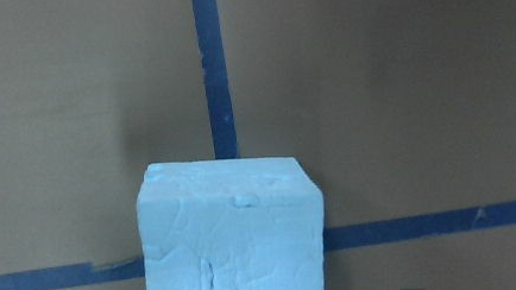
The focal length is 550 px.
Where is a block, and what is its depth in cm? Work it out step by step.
Position in the image: (233, 268)
Edge pixels: (145, 273), (322, 265)
Size in pixels = sqrt((322 - 145)**2 + (273 - 265)**2) = 177 px
True size ~ 5.5 cm
Depth = focal length * true size / size in pixels = 550 * 5.5 / 177 = 17.1 cm
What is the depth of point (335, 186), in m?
0.225
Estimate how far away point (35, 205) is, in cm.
23.0
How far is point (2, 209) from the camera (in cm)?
23.1
